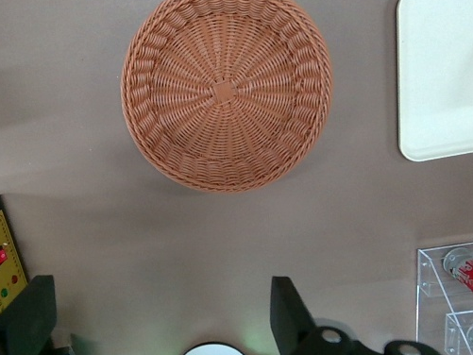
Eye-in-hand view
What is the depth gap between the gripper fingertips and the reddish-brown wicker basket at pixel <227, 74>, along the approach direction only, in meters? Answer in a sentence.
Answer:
Counting only the direction the gripper points, the reddish-brown wicker basket at pixel <227, 74> is ahead of the jaw tips by 0.40 m.
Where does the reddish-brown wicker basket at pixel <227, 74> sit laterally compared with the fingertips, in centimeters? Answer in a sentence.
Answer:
The lateral move that lines the hand up with the reddish-brown wicker basket at pixel <227, 74> is 6 cm right.
